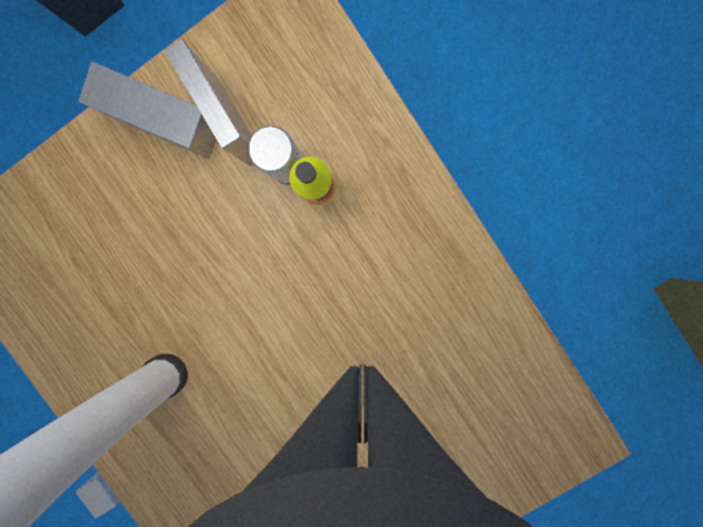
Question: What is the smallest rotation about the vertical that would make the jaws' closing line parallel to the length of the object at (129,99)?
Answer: 23 degrees

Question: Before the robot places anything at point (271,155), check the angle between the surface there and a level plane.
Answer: 0 degrees

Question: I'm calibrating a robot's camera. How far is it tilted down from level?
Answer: 85 degrees

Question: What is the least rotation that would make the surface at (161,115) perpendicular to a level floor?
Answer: 90 degrees

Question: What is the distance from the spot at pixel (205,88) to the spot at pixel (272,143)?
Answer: 12.8cm

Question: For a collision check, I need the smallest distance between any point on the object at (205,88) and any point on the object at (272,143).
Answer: 1.0cm

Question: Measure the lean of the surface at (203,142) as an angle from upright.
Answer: 0 degrees

